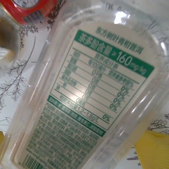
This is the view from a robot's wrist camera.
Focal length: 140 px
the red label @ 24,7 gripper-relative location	left 26 millimeters, up 79 millimeters, forward 21 millimeters
